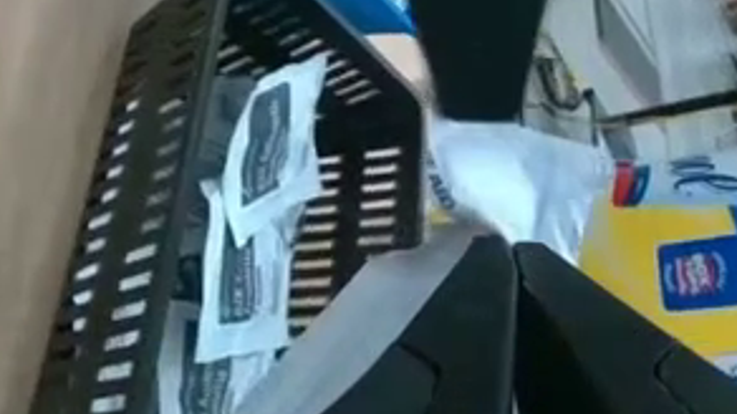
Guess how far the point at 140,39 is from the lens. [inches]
about 10 in
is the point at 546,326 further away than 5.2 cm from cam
yes
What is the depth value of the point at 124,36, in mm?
about 256 mm
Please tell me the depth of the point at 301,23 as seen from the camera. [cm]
about 26 cm
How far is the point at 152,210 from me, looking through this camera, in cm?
about 20 cm
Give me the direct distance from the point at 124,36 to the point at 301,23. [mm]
about 54 mm
